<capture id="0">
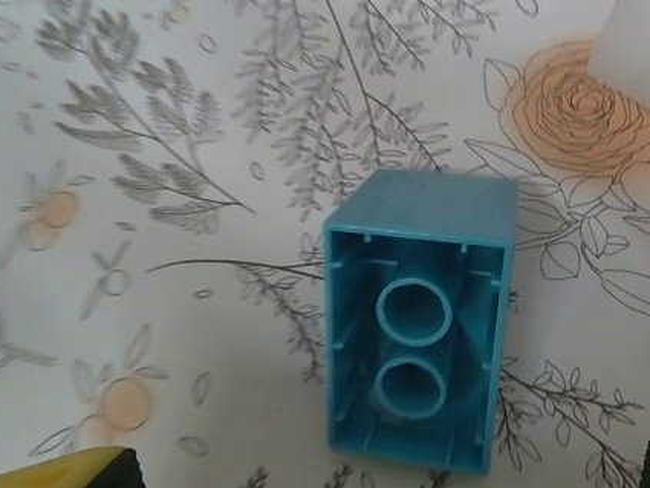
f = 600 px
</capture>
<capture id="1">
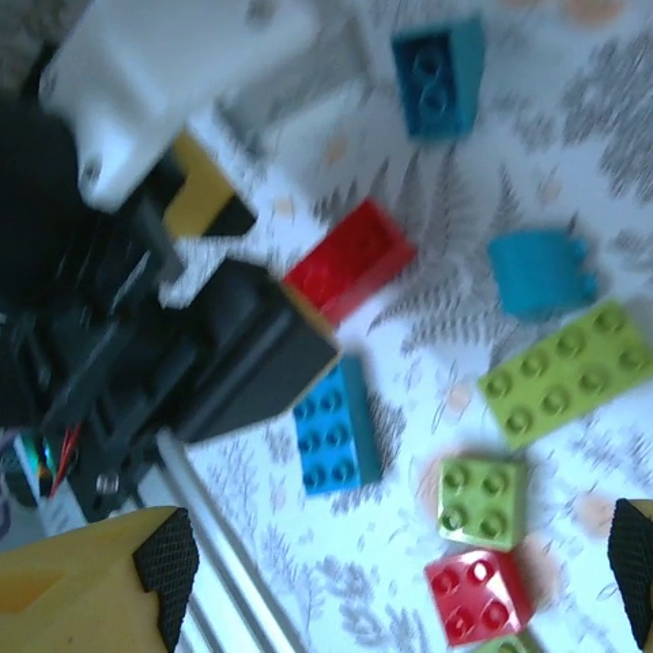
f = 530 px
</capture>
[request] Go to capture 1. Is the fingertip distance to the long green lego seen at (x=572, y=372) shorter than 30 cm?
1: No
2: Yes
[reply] 2
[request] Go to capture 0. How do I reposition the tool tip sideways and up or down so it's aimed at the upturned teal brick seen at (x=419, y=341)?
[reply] right by 0.5 cm, up by 1.2 cm
